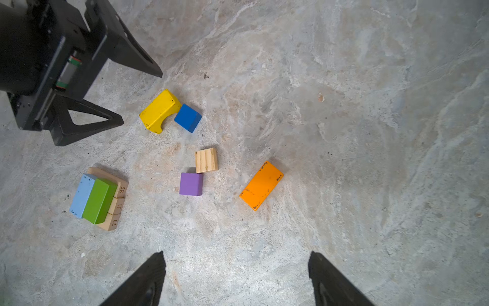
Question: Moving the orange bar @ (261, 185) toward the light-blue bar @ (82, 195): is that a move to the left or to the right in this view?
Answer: Left.

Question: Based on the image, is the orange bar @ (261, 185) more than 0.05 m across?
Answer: Nope.

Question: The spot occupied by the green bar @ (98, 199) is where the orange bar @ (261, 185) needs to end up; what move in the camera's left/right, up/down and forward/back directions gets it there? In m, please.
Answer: Left by 0.243 m / down by 0.023 m / forward by 0.039 m.

